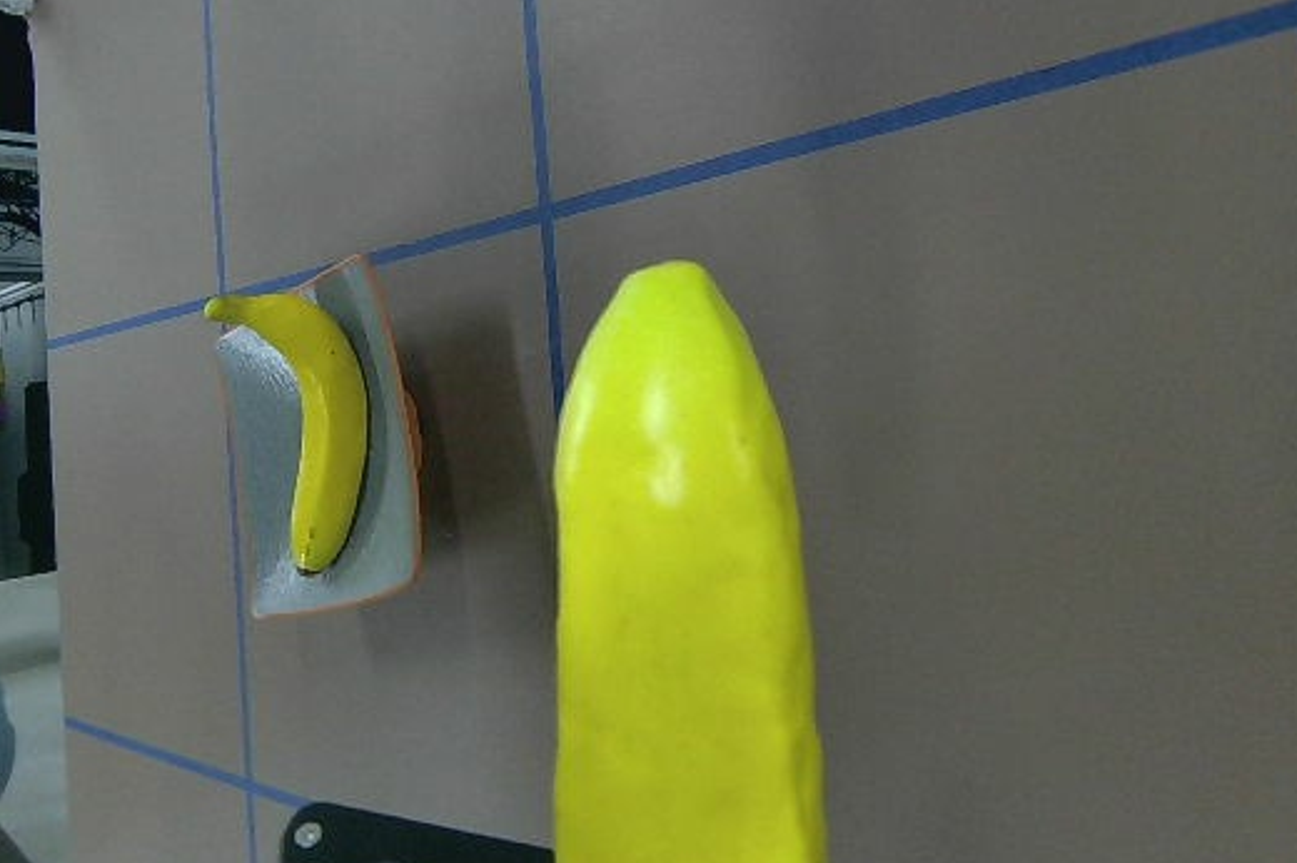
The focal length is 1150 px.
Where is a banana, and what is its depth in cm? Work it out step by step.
Location: (283, 320)
Edge pixels: (266, 295), (350, 530)
Apparent span = sqrt((350 - 266)**2 + (530 - 295)**2) = 250 px
Real span ~ 16.1 cm
Depth = focal length * real span / apparent span = 1150 * 16.1 / 250 = 74.1 cm
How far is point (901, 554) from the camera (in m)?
0.519
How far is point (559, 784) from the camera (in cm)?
15.2
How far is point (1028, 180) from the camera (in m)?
0.476
